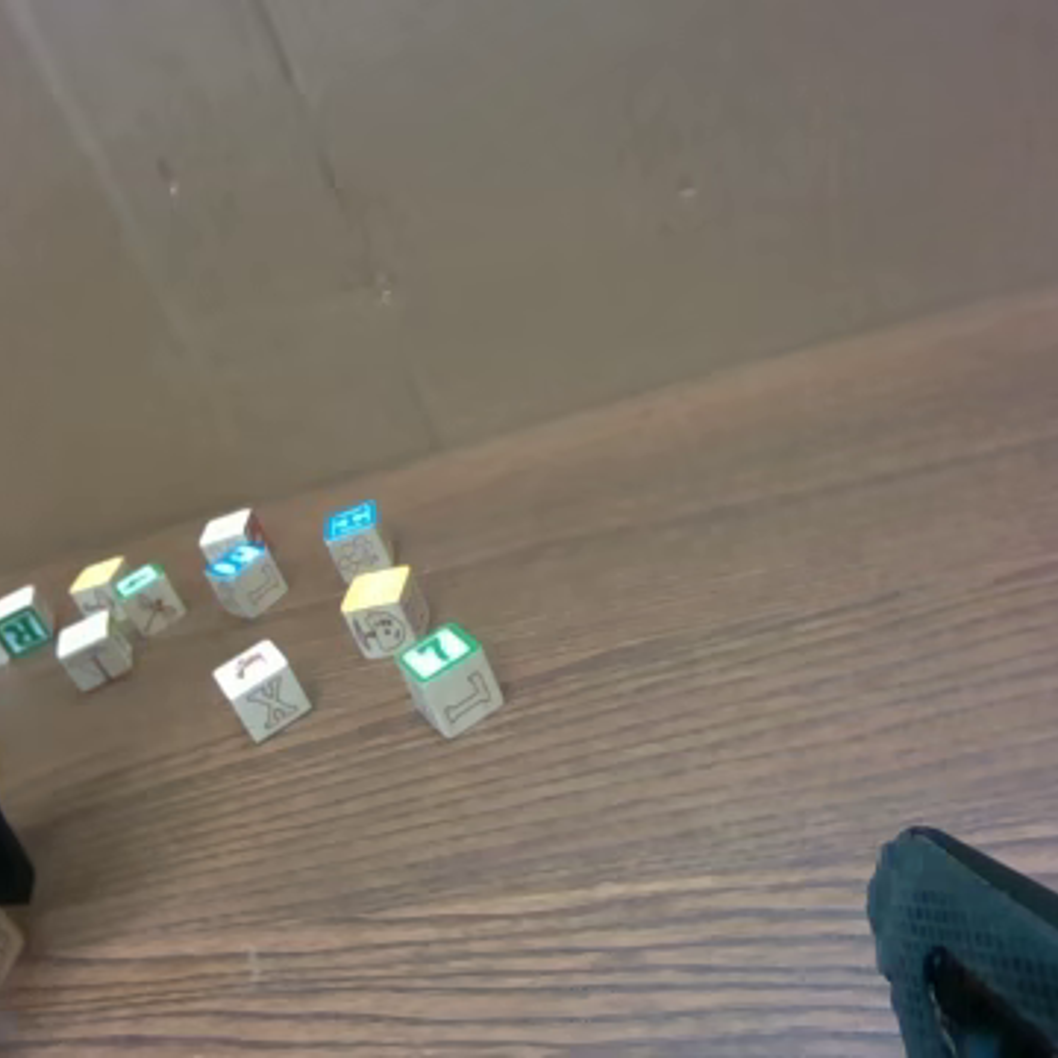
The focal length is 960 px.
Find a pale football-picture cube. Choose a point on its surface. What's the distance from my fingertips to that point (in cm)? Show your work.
Where the fingertips would meet: pixel (418, 875), depth ≈ 9.5 cm
Pale football-picture cube: pixel (257, 677), depth ≈ 43.3 cm
Ahead = object depth − fingertip depth = 43.3 − 9.5 = 33.8 cm
Right of the fingertips ≈ -7.4 cm
Down from the fingertips ≈ 3.4 cm
Straight-line distance = √(ahead² + right² + down²) = √(33.8² + (-7.4)² + 3.4²) = 34.8 cm
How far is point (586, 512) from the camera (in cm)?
50.8
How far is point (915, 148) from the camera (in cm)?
51.3
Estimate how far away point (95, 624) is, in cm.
54.1
